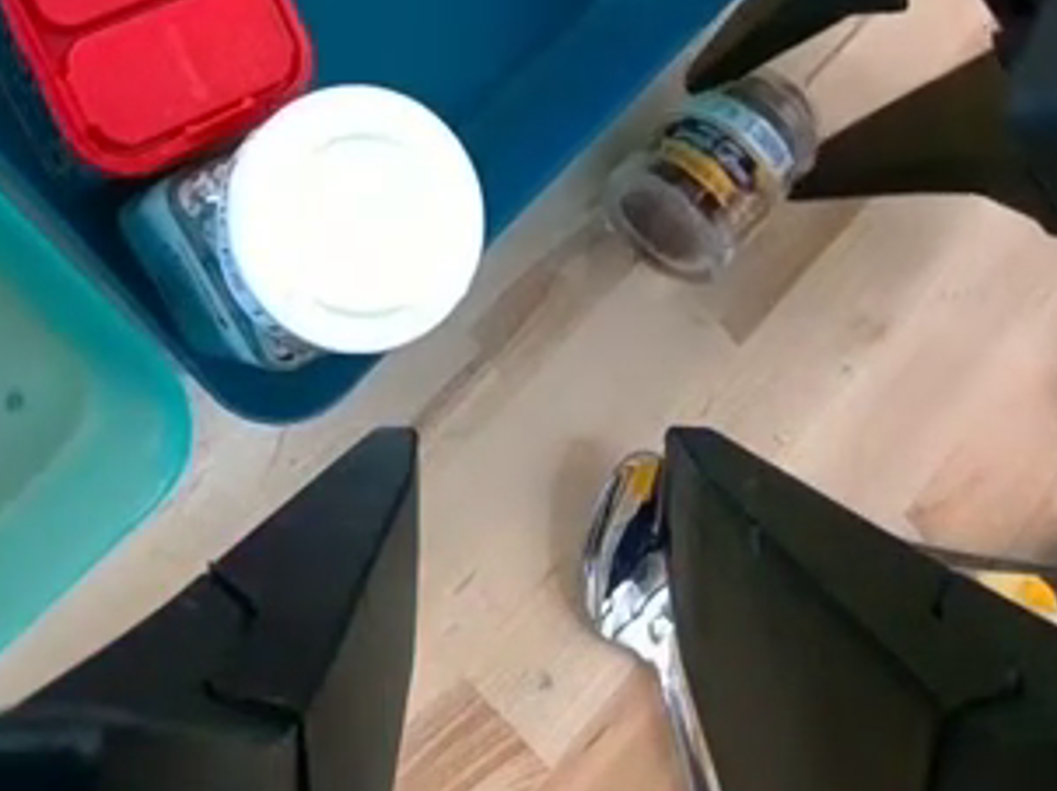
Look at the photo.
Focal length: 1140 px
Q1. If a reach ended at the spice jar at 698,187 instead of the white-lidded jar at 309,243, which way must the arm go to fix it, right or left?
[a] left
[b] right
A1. [a]

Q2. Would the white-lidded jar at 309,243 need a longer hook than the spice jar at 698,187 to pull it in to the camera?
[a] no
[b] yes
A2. [a]

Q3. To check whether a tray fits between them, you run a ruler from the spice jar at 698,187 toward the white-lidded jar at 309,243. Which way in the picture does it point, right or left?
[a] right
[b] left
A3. [b]

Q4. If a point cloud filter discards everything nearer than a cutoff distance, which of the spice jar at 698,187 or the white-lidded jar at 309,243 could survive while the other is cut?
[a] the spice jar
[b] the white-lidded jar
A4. [a]

